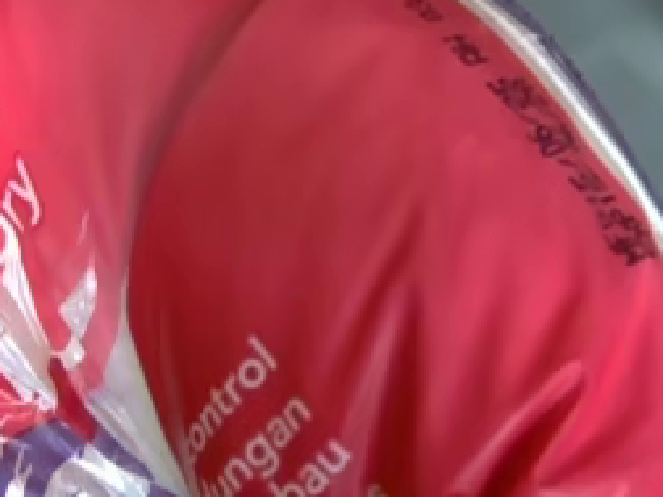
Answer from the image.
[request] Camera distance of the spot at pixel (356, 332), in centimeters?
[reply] approx. 6.6 cm
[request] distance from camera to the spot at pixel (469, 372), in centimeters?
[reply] approx. 6.4 cm
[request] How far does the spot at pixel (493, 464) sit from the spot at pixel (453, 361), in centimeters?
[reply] approx. 0.8 cm
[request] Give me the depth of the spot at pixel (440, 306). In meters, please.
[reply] approx. 0.065 m
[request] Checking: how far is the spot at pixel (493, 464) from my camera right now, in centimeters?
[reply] approx. 6.4 cm
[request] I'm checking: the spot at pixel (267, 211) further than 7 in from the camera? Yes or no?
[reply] no
